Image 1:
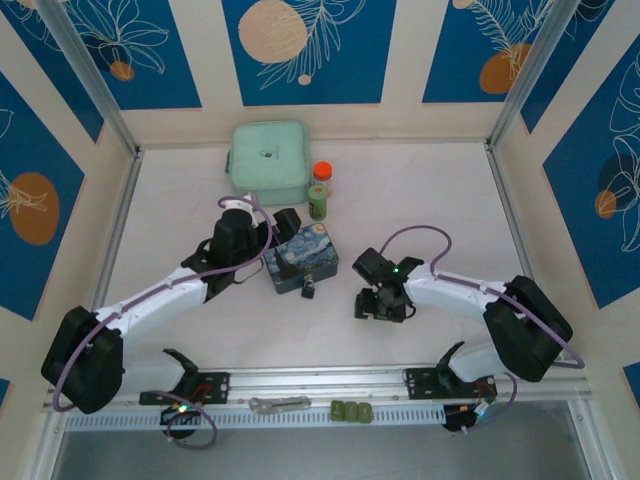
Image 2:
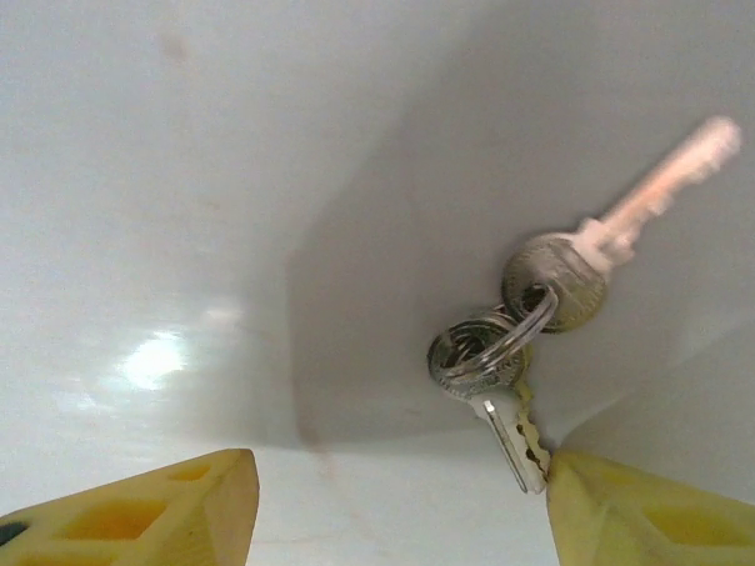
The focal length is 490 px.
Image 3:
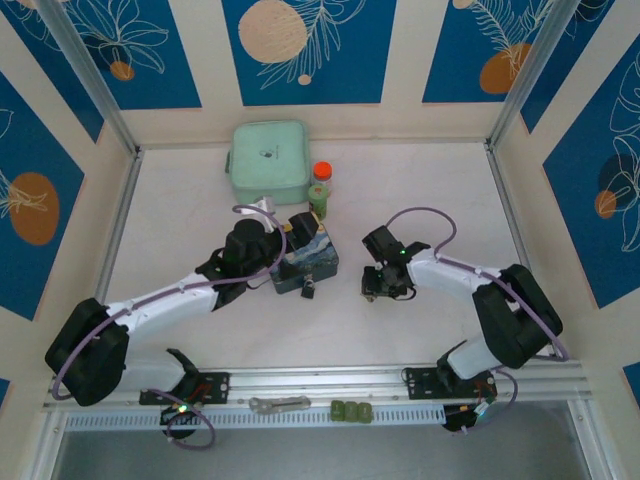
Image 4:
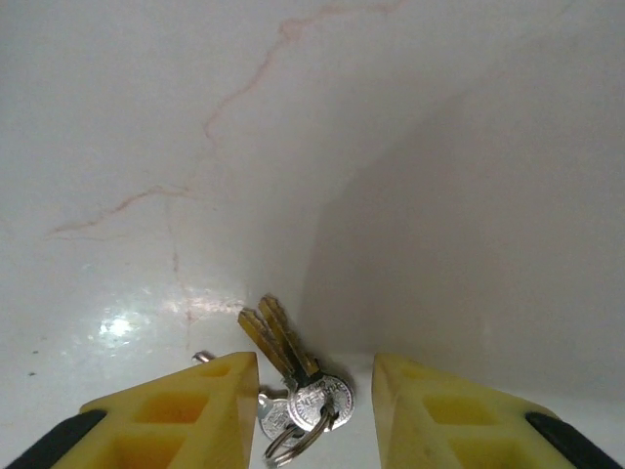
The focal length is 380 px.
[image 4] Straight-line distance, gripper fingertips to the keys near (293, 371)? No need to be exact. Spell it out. one centimetre
